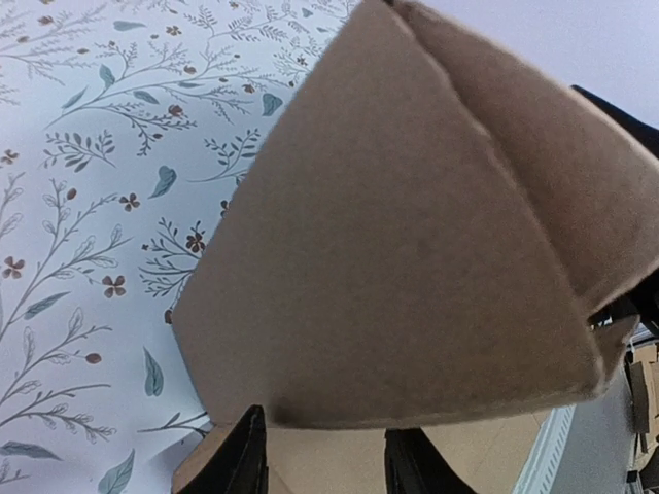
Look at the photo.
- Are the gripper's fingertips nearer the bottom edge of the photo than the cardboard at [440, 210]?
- Yes
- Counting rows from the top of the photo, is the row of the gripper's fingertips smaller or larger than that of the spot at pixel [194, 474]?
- Smaller
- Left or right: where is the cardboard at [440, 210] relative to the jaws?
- Right
